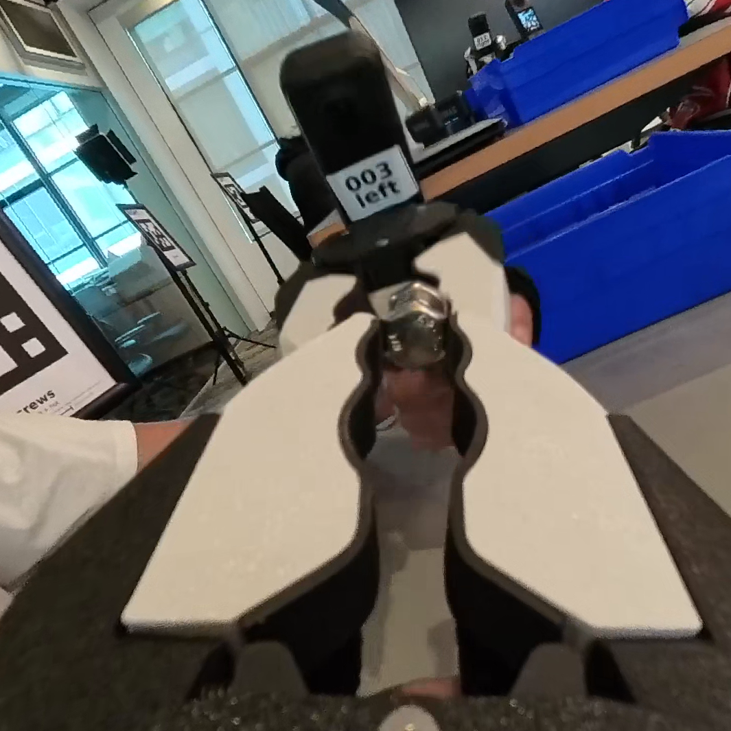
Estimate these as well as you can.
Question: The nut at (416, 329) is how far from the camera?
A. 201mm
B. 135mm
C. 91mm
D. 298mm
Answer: B

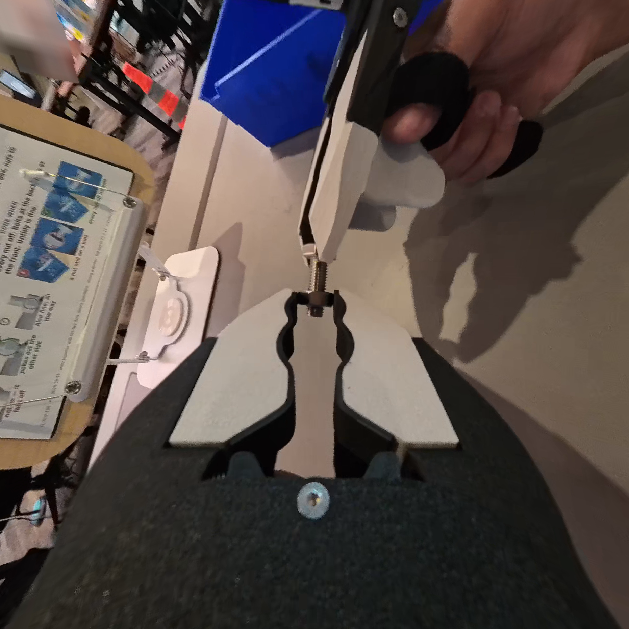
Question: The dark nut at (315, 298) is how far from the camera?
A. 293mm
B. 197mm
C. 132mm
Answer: C

